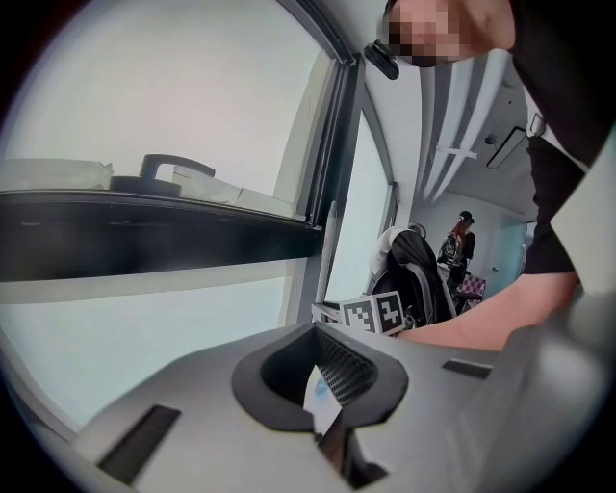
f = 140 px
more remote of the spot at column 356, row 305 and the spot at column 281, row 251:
the spot at column 281, row 251
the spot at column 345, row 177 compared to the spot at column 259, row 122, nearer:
the spot at column 259, row 122
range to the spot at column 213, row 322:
290 mm
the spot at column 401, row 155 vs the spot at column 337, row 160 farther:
the spot at column 401, row 155
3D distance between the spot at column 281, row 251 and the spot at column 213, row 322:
243 mm
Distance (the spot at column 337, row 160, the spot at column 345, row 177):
59 mm
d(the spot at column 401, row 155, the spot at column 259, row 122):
1392 mm
